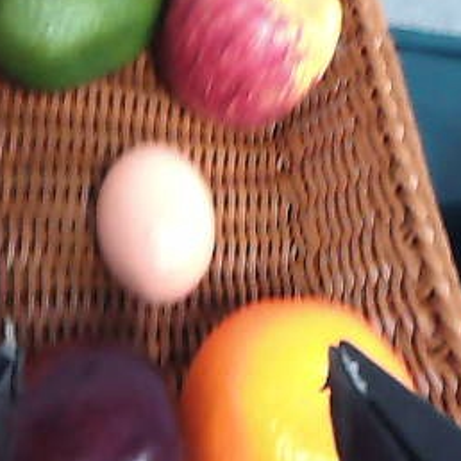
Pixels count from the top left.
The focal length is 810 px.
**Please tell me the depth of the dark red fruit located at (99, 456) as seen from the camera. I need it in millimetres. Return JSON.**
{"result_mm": 220}

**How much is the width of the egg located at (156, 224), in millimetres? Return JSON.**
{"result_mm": 43}

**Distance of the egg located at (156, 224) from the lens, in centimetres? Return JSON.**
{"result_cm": 29}

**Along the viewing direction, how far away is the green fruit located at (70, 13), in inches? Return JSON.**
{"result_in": 12}

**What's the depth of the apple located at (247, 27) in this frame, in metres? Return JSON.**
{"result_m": 0.31}

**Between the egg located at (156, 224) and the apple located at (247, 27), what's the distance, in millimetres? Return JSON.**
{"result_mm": 83}

